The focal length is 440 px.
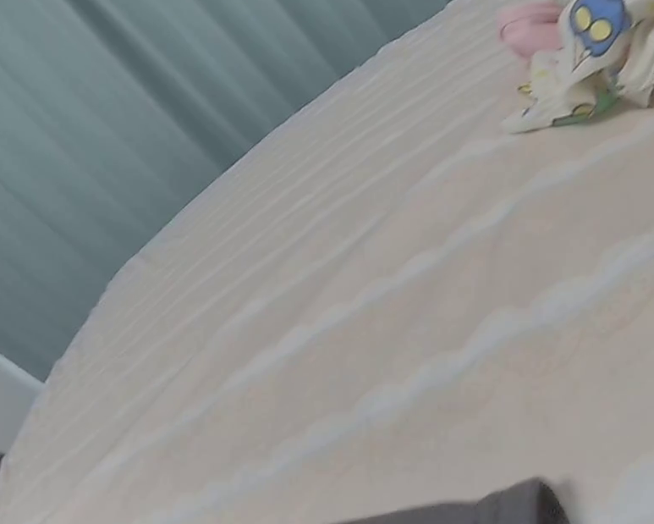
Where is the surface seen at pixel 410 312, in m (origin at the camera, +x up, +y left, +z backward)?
(-0.023, -0.038, -0.198)

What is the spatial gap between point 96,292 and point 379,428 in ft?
6.77

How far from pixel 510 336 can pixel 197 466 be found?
7.67 inches

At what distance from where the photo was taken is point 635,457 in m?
0.09

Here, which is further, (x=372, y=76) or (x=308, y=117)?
(x=308, y=117)

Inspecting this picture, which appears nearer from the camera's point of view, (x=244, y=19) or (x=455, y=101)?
(x=455, y=101)

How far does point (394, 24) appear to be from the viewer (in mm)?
1292

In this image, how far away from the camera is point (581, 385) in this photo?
0.11 meters

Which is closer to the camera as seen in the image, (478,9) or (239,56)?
(478,9)

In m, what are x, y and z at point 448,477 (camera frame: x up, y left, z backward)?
(-0.068, -0.037, -0.124)

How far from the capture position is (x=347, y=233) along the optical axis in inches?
12.41

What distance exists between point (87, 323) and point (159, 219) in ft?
2.03

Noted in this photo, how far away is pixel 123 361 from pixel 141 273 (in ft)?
1.57

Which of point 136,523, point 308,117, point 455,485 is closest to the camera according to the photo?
point 455,485

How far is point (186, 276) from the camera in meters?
0.61

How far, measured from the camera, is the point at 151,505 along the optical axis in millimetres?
250

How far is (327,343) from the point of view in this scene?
23.0 centimetres

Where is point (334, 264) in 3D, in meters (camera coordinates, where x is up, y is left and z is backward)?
(-0.002, -0.005, -0.292)

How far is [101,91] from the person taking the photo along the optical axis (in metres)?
1.45

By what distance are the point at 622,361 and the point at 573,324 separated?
2.4 centimetres

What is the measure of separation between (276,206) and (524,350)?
16.26 inches

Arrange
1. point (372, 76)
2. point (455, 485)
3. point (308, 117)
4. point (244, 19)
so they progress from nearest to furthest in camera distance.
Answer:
point (455, 485)
point (372, 76)
point (308, 117)
point (244, 19)

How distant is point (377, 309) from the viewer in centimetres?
21.9
